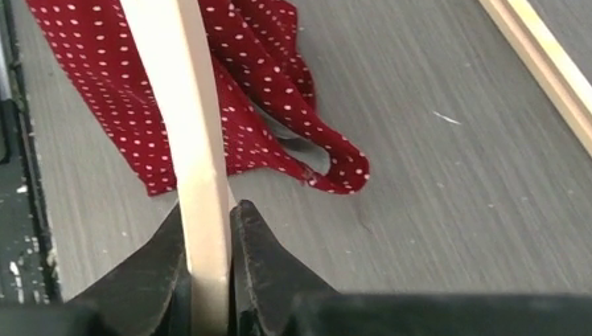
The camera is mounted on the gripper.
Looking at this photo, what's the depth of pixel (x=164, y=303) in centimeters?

8.0cm.

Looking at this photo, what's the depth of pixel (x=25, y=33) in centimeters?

58.8cm.

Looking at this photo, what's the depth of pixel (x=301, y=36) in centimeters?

55.9cm.

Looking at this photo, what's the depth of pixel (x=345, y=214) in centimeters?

50.2cm.

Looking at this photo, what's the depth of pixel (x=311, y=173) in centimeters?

48.6cm.

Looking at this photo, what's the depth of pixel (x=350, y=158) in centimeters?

47.2cm.

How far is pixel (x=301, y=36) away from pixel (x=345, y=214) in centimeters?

18.1cm.

